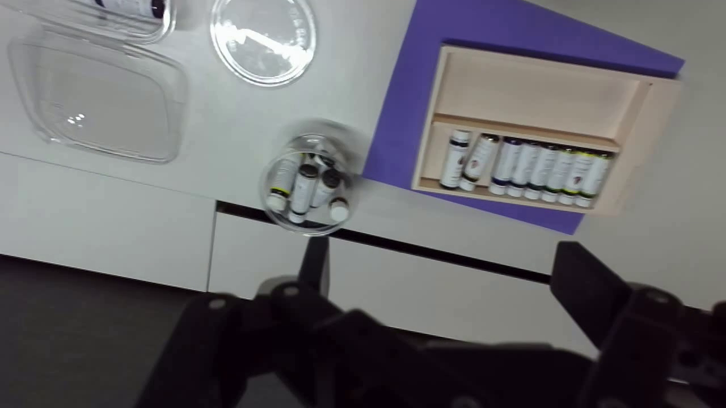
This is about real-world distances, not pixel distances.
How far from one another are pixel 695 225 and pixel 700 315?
64.0cm

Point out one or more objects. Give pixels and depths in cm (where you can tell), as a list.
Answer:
- clear open box (99,102)
- light wooden tray (533,93): 51.0 cm

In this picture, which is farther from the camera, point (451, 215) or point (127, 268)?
point (127, 268)

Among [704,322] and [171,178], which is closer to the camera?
[704,322]

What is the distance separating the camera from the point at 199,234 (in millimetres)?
614

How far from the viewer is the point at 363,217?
23.65 inches

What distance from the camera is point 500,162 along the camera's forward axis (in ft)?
1.750

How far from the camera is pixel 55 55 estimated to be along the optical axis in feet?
1.584

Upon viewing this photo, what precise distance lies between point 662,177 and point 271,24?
21.71 inches

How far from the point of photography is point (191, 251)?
2.066ft

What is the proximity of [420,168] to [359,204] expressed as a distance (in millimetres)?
109

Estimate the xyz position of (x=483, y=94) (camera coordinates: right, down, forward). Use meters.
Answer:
(0.145, -0.136, 0.509)

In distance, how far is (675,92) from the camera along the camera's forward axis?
0.488 m

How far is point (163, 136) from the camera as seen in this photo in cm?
53.6

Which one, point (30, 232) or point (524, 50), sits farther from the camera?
point (30, 232)

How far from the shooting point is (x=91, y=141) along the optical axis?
53.7 centimetres

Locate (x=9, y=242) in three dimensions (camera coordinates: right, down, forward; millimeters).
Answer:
(-523, 54, 613)

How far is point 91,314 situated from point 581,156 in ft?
2.351
